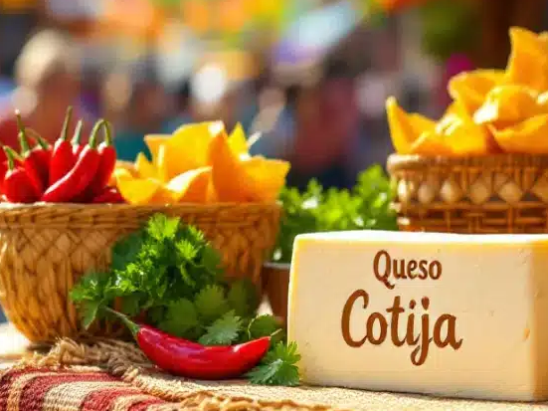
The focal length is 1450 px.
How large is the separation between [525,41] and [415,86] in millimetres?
10292

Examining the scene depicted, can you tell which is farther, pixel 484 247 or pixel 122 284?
pixel 122 284

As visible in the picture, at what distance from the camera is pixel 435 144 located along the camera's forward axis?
6.23ft

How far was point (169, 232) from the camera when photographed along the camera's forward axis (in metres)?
1.81

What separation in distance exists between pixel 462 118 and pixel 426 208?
128mm

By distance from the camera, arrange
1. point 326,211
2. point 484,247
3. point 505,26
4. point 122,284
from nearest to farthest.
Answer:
point 484,247 < point 122,284 < point 326,211 < point 505,26

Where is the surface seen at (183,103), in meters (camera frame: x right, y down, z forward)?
(-0.59, -0.66, 9.54)

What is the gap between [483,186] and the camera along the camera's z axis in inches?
72.8

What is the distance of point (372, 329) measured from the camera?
1.62m

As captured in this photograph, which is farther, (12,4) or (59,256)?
(12,4)

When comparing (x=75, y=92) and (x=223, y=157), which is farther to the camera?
(x=75, y=92)

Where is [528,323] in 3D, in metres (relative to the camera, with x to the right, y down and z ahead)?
(0.27, 0.12, 1.51)

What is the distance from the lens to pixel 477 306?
154 cm

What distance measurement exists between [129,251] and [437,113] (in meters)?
7.33

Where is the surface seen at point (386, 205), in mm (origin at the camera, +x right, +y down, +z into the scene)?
(165, 0, 2126)

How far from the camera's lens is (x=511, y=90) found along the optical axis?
6.20ft

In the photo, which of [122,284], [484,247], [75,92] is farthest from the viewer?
[75,92]

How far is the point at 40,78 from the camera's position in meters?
5.05

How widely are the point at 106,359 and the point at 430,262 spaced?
1.42 feet

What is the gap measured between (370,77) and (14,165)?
37.7 ft

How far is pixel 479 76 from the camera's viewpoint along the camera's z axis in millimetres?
1998

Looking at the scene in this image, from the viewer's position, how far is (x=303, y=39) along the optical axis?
48.9 ft

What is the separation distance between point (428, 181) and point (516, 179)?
0.12 m
